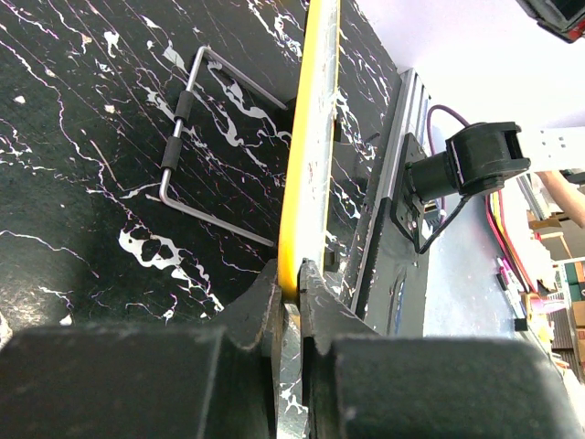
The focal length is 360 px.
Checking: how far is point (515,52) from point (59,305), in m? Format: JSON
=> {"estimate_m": 0.810}
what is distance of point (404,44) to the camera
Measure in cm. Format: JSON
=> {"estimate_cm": 68.4}
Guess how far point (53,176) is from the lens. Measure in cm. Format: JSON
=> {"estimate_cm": 20.0}
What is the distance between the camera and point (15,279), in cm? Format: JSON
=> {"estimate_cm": 17.6}
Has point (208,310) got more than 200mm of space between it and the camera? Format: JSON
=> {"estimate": true}
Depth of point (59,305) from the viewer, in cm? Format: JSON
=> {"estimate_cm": 18.6}
